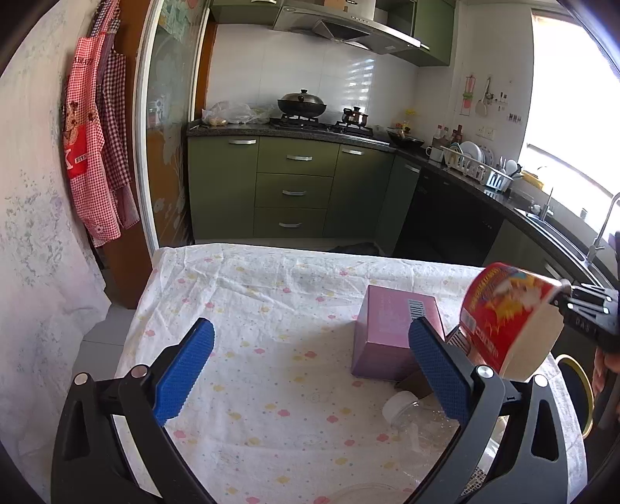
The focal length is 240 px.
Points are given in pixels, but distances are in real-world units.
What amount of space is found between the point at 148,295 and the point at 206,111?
56.60 inches

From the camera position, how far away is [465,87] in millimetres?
1157

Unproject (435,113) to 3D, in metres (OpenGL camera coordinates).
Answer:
(1.018, 1.138, -1.451)

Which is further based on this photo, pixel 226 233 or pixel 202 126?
pixel 226 233

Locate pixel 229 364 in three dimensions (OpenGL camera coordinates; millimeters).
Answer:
(-72, -100, -195)

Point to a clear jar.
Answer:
[419,419]

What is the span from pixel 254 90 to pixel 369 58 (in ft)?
3.133

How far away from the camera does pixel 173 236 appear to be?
104.8 cm

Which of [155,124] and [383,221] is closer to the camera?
[155,124]

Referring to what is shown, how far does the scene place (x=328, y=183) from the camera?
55.26 inches

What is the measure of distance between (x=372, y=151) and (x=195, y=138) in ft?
3.415

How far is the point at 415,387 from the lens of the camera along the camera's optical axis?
16.8 centimetres

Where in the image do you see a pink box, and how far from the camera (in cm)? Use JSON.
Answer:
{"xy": [395, 330], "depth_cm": 18.5}

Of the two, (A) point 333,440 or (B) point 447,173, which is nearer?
(A) point 333,440

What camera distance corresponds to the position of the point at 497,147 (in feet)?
3.493

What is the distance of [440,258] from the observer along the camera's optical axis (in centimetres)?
109.6

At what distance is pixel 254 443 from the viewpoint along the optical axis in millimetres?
139

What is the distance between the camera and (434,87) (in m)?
1.381

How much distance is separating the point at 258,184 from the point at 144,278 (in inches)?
31.56
